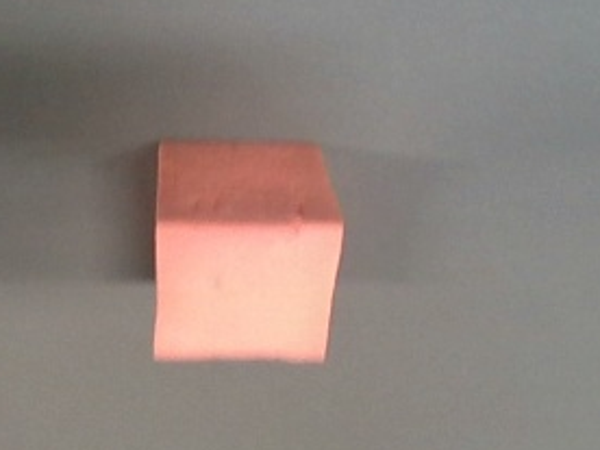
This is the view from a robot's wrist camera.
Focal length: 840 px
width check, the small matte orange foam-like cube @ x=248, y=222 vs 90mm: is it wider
No.
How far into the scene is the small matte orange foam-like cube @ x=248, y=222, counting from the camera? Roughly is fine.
Around 28cm.
